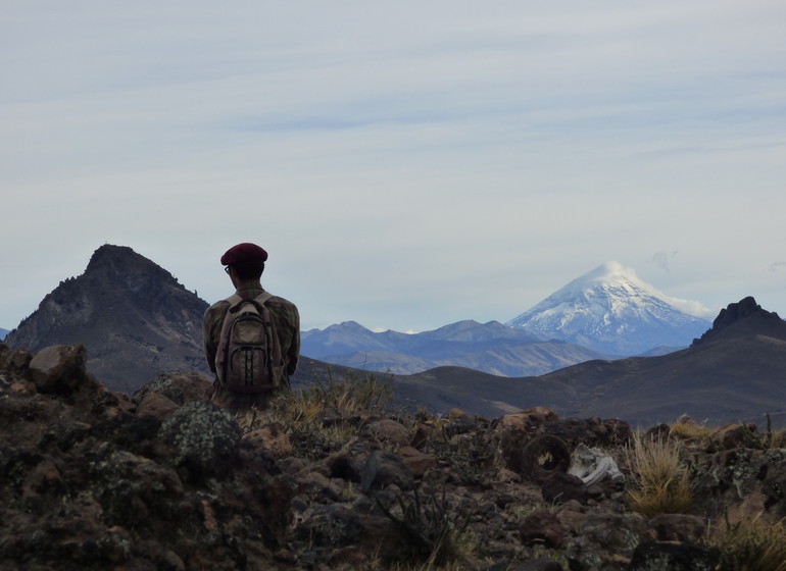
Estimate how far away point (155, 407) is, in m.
8.41
